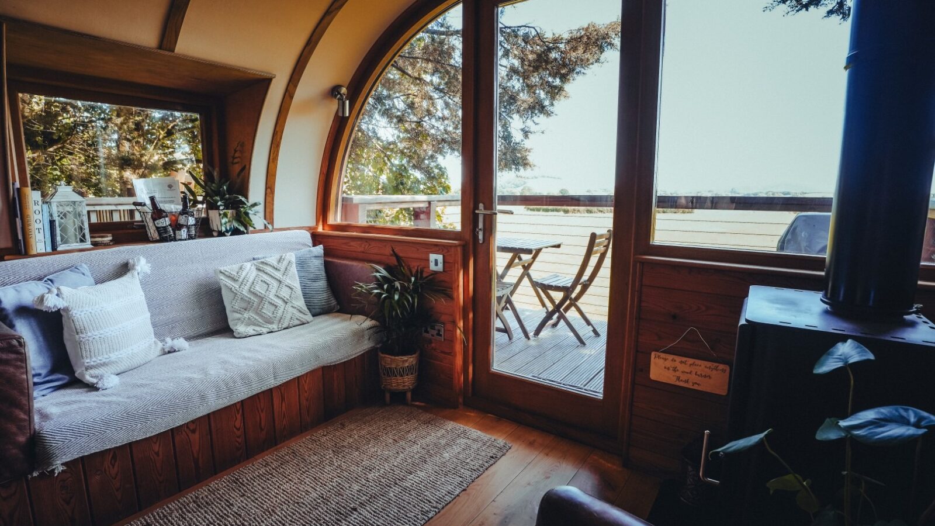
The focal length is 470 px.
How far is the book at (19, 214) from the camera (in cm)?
203.9
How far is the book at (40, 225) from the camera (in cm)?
210.9
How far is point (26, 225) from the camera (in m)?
2.055
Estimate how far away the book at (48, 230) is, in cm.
215.0
